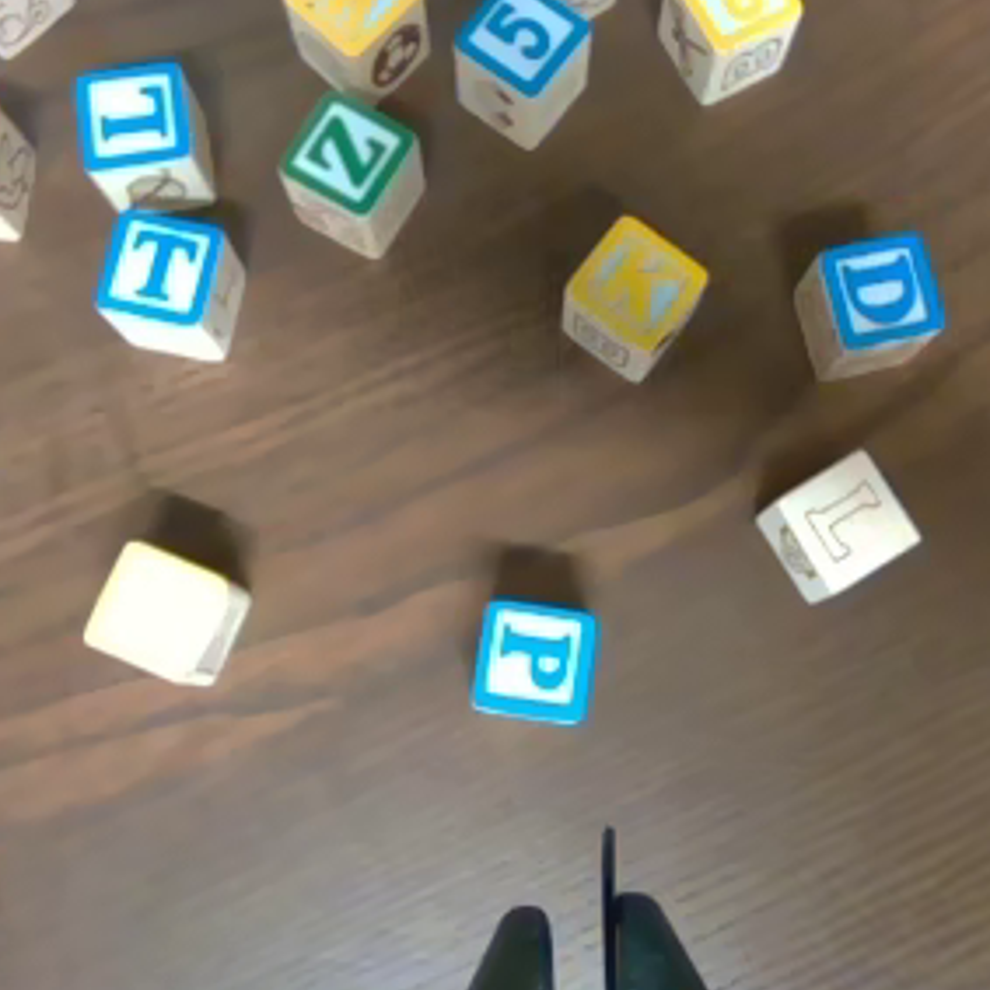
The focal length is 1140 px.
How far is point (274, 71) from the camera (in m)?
0.360
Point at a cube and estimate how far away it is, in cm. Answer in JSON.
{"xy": [166, 624], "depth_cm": 30.5}
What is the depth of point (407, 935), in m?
0.326
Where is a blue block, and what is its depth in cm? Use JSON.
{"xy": [540, 641], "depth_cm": 30.7}
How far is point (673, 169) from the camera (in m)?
0.361
